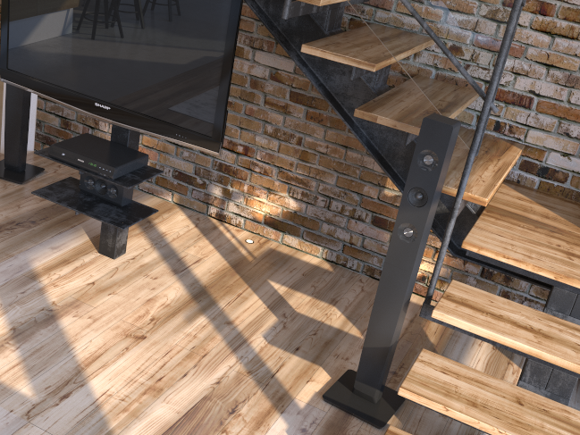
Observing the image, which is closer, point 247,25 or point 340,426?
point 340,426

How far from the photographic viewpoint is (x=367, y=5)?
112 inches

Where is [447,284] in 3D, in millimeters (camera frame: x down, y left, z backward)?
(340, -797, -4089)

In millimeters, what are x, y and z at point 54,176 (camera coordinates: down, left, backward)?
(-245, 1408, -4657)

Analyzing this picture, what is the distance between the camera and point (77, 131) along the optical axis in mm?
4764

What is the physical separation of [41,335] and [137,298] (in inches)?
20.6

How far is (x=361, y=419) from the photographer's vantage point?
3.12m

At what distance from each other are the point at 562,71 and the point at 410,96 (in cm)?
73

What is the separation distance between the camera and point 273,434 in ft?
9.64

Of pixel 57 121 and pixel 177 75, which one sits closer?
pixel 177 75

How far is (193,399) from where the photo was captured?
303 centimetres

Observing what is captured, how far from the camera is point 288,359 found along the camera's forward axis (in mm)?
3401

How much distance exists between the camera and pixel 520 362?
12.4 feet

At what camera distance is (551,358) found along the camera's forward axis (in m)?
2.75

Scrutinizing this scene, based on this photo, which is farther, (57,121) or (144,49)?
(57,121)

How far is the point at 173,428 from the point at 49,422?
17.3 inches

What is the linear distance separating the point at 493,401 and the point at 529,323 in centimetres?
34

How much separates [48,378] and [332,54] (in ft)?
5.35

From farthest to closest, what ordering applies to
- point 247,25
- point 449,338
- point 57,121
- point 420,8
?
point 57,121 > point 247,25 > point 449,338 > point 420,8

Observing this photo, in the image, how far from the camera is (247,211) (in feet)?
14.6

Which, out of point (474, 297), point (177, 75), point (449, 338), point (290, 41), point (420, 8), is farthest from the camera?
point (449, 338)

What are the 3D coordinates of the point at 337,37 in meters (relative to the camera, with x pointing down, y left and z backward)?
(-0.75, -0.20, -3.32)

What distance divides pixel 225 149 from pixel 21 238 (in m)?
1.19
